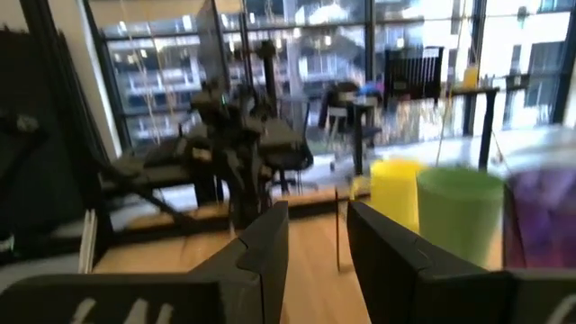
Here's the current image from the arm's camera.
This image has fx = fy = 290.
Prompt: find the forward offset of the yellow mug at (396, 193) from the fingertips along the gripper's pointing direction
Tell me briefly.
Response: Close to 0.278 meters.

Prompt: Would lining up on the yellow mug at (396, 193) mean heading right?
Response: yes

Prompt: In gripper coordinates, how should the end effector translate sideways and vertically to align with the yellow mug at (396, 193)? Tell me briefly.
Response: Move the gripper 0.135 meters right and 0.131 meters down.

